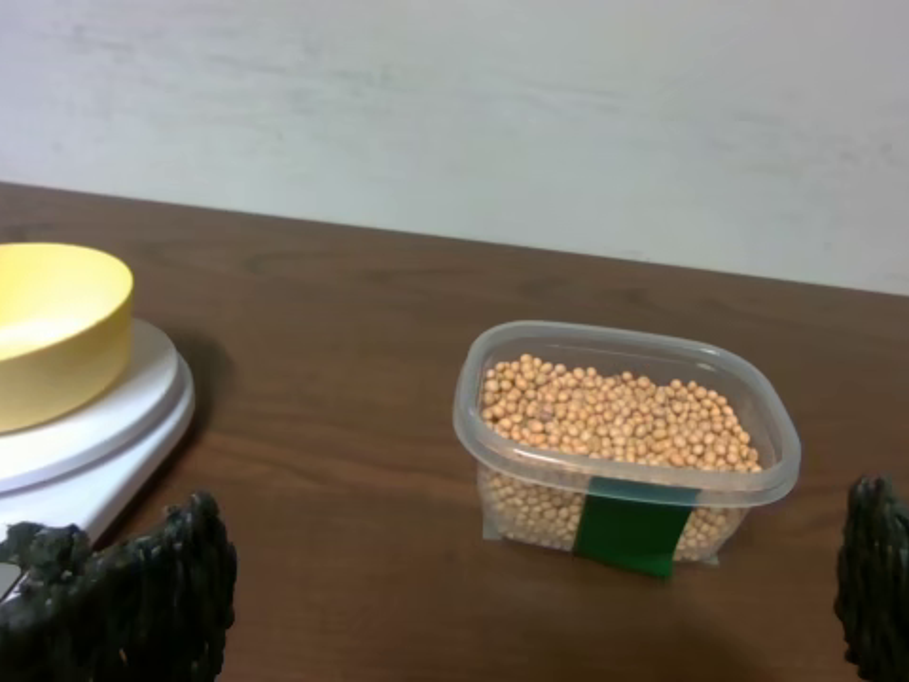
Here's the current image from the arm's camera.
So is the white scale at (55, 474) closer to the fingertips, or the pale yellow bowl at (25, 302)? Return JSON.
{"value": "white scale"}
